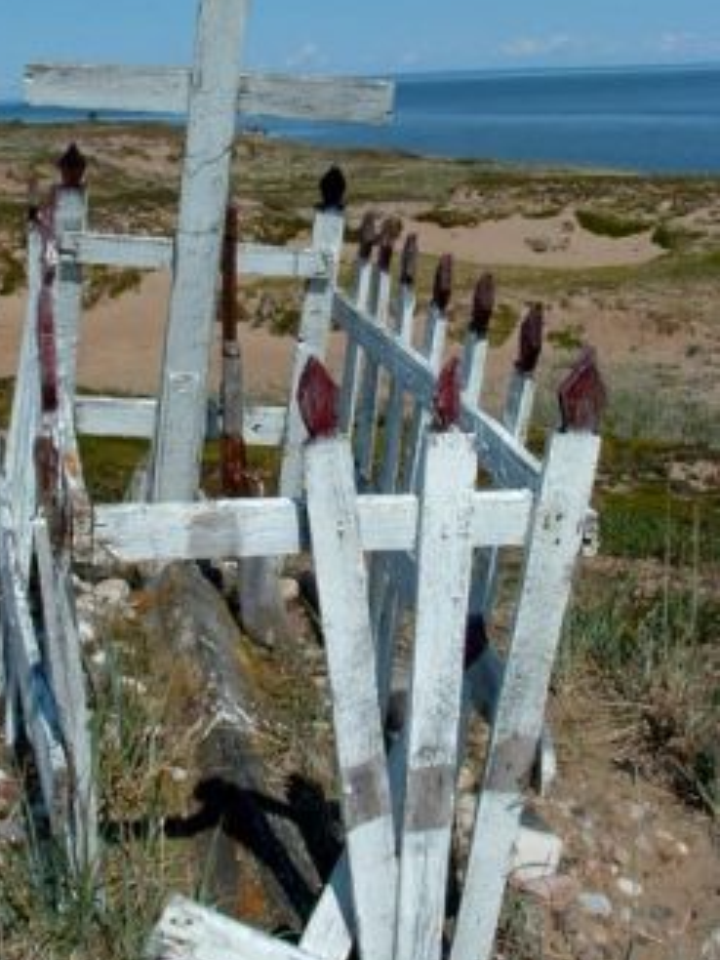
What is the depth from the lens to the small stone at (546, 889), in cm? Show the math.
Edge pixels: (509, 889), (575, 882)
Physical span parallel to the image plane ≈ 18.0 cm
Span in pixels = √((575 - 509)² + (889 - 882)²) = 66 px
Focal length ≈ 1310 px
Distance from the camera = focal length × physical span / span in pixels = 1310 × 18.0 / 66 = 357.3 cm
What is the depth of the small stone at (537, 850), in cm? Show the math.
Edge pixels: (527, 810), (527, 882)
Physical span parallel to the image plane ≈ 20.1 cm
Span in pixels = 882 - 810 = 72 px
Distance from the camera = focal length × physical span / span in pixels = 1310 × 20.1 / 72 = 365.7 cm
